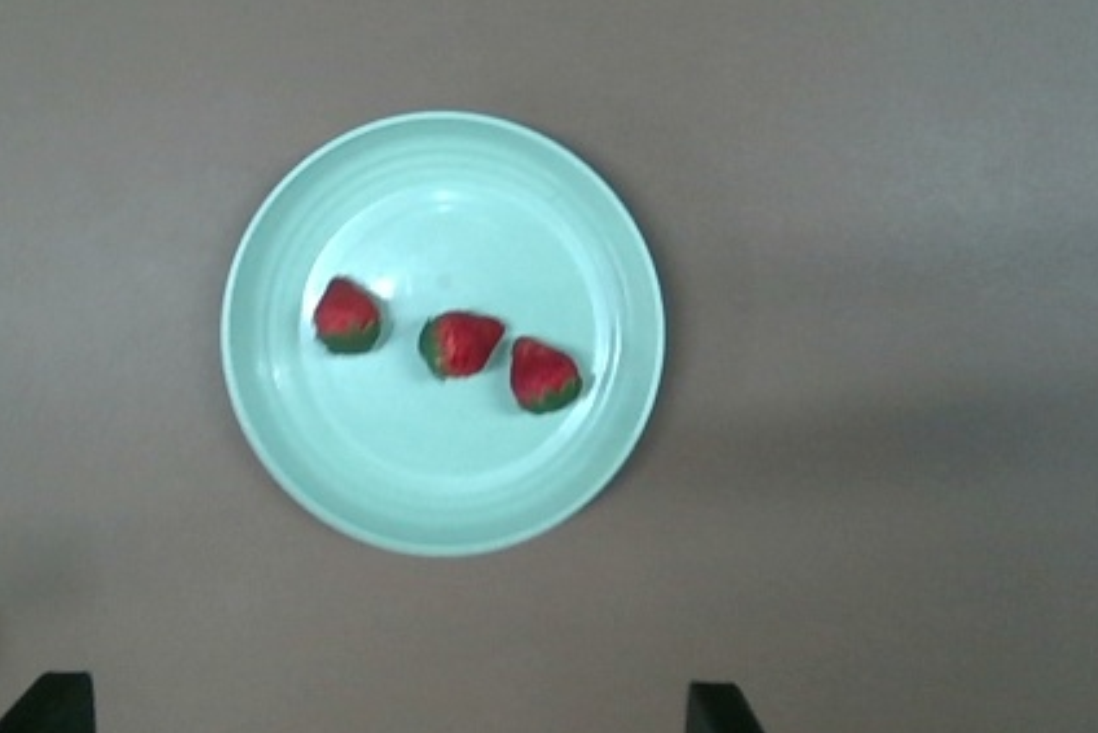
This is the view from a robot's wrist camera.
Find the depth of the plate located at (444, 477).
About 18.7 in
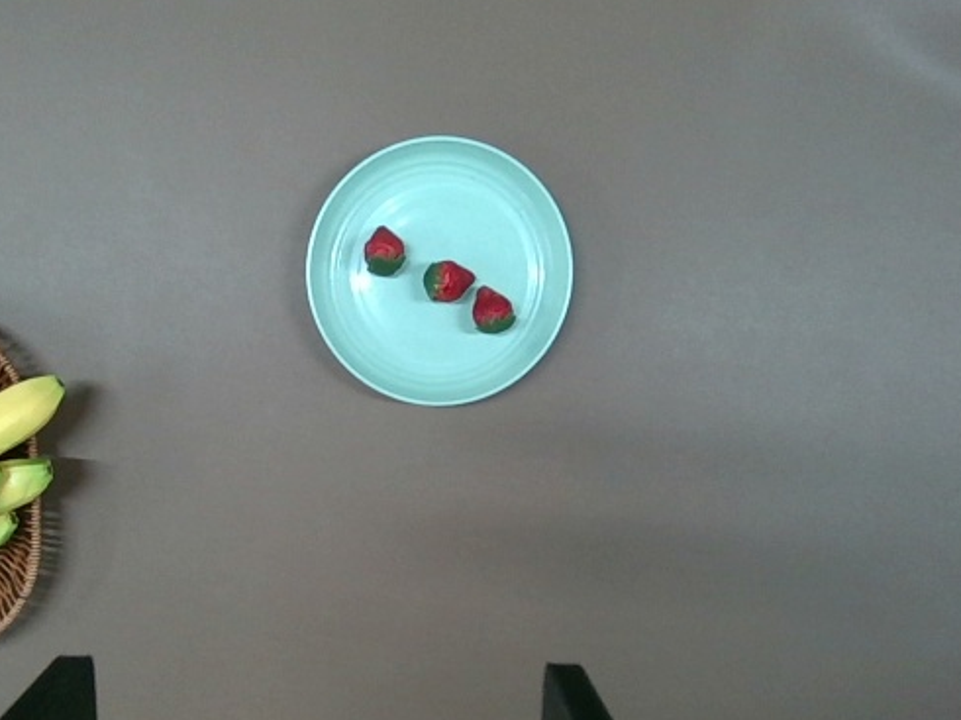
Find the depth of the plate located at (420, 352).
About 23.3 in
